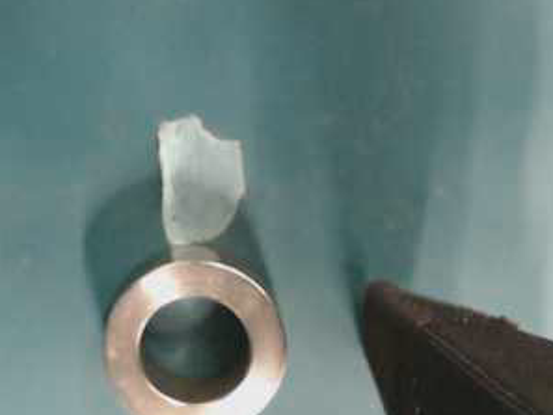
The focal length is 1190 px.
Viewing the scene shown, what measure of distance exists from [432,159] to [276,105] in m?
0.021

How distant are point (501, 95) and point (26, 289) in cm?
6.5

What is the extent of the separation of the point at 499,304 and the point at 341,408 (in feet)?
0.083

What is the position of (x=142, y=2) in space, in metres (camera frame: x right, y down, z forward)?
(-0.016, -0.025, 0.145)

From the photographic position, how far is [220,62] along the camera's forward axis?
0.147 m

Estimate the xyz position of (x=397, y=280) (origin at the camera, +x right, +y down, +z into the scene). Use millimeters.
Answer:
(16, 10, 156)

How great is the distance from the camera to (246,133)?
0.491 feet

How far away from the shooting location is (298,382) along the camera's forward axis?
0.159 meters

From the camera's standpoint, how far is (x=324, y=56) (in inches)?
5.84

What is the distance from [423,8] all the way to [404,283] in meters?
0.035

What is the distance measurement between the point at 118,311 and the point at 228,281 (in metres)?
0.014

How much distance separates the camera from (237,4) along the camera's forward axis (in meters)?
0.146

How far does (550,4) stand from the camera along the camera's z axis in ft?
0.489

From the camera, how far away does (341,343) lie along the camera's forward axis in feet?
0.517

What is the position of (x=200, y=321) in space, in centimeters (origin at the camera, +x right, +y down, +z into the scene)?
(-1.0, 1.5, 15.7)

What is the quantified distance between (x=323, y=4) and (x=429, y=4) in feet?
0.043

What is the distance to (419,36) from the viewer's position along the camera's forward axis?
0.149m

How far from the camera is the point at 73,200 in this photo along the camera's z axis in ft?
0.492
